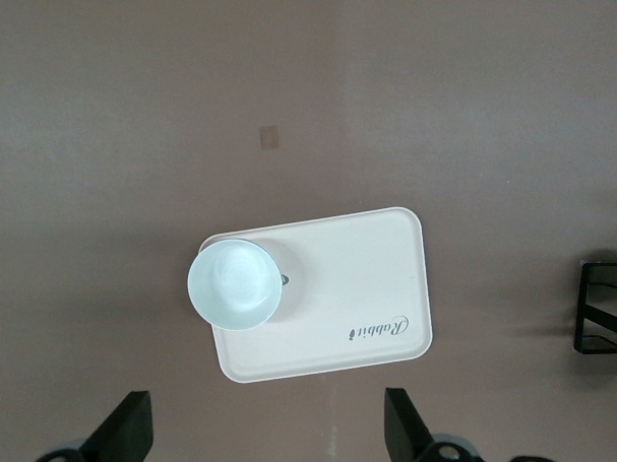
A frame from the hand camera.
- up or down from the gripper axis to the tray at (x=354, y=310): down
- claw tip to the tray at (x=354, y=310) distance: 404 mm
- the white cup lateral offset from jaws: 70 mm to the left
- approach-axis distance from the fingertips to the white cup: 370 mm
